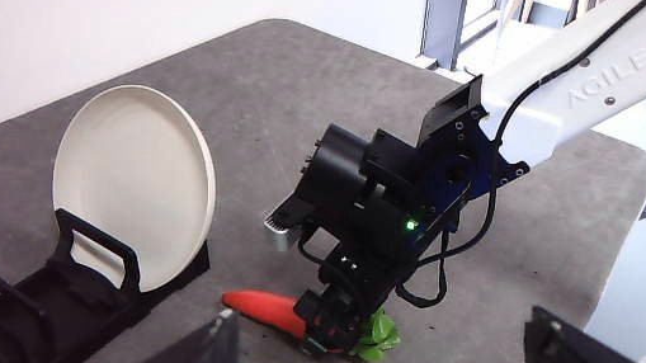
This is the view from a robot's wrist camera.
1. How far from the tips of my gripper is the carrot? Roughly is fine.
442mm
